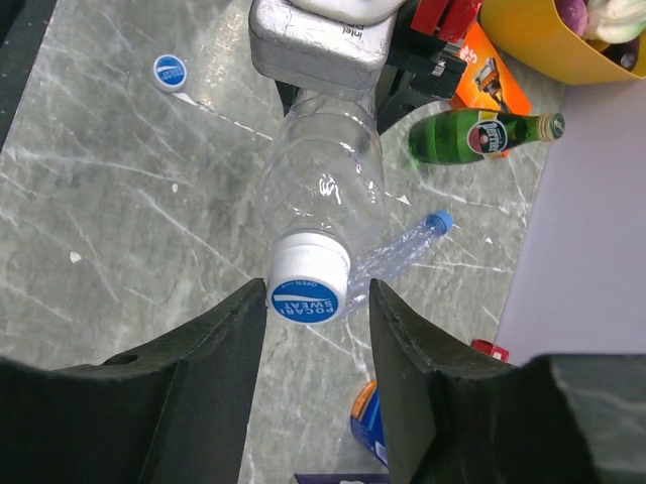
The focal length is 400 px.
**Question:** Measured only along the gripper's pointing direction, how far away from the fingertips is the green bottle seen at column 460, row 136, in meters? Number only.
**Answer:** 0.304

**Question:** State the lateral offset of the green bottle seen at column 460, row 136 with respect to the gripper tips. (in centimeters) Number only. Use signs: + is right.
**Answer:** 15.3

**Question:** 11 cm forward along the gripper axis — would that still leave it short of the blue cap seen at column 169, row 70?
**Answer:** yes

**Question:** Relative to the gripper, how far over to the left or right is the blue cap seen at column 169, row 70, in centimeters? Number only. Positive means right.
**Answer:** -14.4

